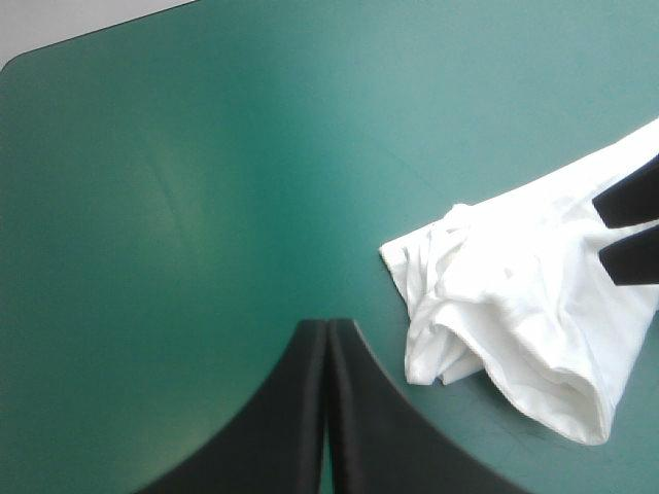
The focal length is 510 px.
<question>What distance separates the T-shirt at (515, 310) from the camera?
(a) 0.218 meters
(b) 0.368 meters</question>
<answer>(b)</answer>
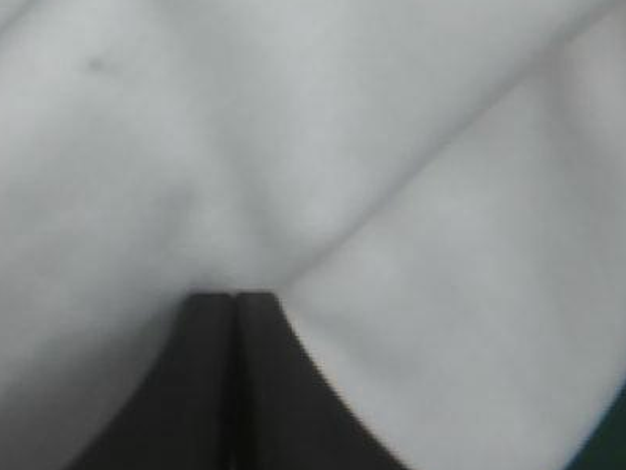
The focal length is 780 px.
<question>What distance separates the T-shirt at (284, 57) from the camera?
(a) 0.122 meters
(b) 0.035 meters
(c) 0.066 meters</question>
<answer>(a)</answer>
